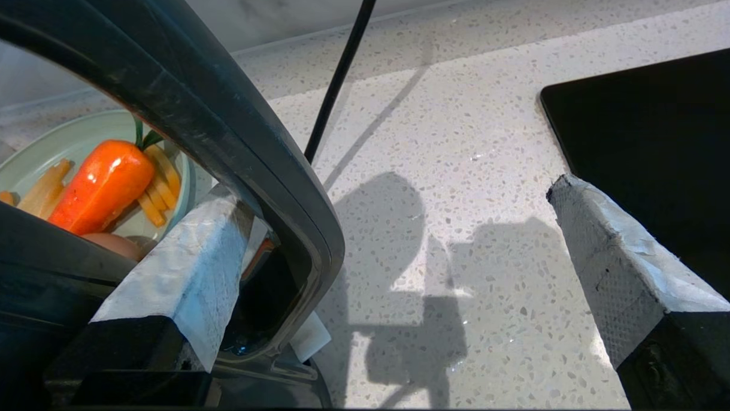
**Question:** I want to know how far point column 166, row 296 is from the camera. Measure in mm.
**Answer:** about 85 millimetres

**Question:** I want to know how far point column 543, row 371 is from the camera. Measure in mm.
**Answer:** about 224 millimetres

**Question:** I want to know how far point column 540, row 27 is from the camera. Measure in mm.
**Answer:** about 314 millimetres

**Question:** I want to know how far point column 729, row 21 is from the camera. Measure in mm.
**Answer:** about 310 millimetres

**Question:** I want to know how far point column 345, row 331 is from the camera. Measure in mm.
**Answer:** about 258 millimetres

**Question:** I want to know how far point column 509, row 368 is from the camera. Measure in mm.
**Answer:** about 229 millimetres

